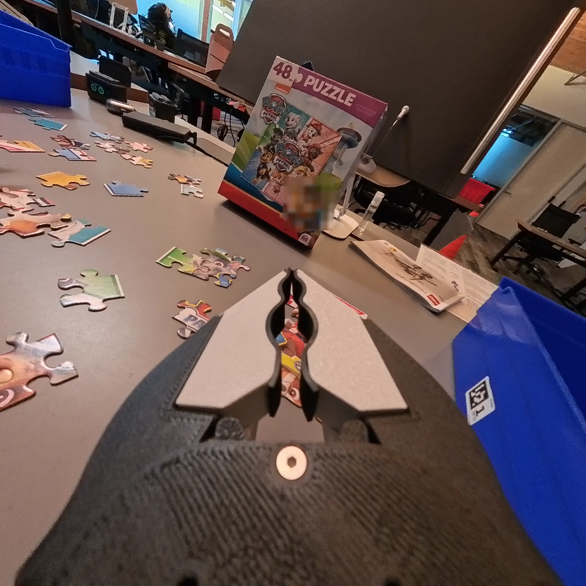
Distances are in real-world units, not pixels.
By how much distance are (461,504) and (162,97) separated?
2.992 feet

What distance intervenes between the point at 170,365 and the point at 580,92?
311.96 inches

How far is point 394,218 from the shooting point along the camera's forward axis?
6.607 ft

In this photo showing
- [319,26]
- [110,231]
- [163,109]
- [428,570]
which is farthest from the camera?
[163,109]

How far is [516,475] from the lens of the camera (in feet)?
0.48

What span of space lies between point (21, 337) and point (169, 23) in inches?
135.42

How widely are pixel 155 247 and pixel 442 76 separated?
452 millimetres

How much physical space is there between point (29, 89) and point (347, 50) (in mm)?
567

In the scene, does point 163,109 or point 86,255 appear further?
point 163,109

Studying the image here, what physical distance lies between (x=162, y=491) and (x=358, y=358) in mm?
58

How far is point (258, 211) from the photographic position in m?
0.39

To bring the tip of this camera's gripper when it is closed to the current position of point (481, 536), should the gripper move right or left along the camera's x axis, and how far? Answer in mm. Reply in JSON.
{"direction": "right", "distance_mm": 31}

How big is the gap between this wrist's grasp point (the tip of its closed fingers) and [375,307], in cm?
22.0

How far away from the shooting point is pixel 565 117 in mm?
4842

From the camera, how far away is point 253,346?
0.08 m

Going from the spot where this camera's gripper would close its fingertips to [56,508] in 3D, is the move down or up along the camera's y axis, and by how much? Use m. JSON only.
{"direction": "down", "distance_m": 0.113}

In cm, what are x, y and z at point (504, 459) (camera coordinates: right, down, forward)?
(13.7, 10.8, 16.0)

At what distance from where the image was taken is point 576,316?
271mm

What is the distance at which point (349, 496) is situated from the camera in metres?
0.04

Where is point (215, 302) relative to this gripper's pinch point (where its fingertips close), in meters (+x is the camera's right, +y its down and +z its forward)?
(-0.076, 0.024, 0.089)

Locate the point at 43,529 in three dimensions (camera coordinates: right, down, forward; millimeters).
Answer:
(-108, 102, 106)

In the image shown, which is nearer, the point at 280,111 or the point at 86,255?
the point at 86,255

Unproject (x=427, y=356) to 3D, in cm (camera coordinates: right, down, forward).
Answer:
(16.1, 7.6, 29.5)

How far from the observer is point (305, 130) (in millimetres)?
355

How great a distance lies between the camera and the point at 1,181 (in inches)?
10.48

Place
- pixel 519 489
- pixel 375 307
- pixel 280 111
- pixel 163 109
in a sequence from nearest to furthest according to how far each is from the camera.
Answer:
pixel 519 489 → pixel 375 307 → pixel 280 111 → pixel 163 109

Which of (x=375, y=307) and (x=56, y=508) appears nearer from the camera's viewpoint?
(x=56, y=508)
